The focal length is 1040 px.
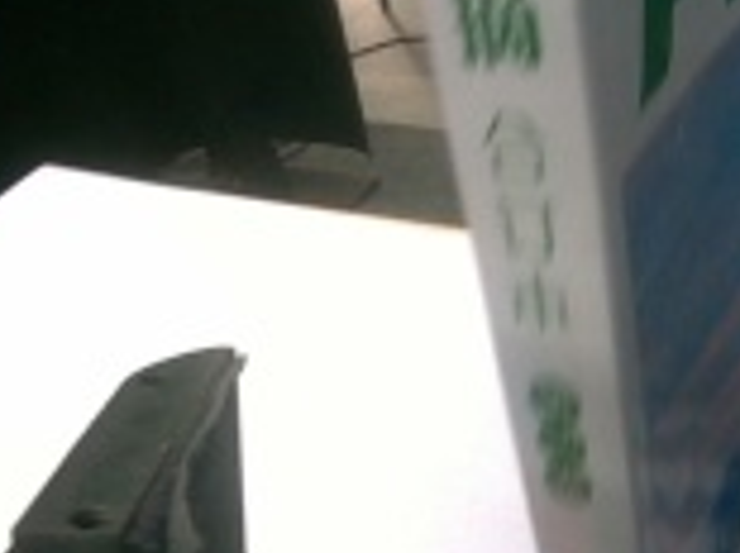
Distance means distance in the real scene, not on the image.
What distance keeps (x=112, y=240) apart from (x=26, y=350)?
8.6 centimetres

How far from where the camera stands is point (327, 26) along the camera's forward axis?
4.946 ft

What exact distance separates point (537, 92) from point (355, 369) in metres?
0.308

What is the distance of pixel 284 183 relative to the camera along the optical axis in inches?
68.94

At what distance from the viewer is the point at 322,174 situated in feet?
6.241

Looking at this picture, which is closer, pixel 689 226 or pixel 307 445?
pixel 689 226

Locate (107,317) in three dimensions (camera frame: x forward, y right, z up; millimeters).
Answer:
(483, -120, -20)

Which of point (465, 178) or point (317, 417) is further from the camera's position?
point (317, 417)

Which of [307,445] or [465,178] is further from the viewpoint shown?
[307,445]

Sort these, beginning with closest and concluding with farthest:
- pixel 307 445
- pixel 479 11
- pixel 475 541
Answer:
pixel 479 11, pixel 475 541, pixel 307 445

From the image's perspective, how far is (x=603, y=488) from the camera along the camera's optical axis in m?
0.132

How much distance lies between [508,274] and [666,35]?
0.102 ft

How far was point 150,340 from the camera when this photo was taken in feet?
1.499

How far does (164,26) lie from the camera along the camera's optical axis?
5.222ft

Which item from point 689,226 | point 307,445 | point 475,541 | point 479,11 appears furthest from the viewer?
point 307,445

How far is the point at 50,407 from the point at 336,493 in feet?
0.494

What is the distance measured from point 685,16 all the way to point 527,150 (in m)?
0.027

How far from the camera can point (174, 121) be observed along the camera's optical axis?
172.1cm

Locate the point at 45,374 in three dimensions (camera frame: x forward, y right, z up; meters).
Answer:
(0.458, -0.142, -0.044)

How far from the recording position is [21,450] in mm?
419

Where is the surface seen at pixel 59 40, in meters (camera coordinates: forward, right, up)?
(1.548, -0.448, 0.340)

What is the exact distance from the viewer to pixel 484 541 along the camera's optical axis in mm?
319

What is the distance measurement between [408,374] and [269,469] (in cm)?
6.4
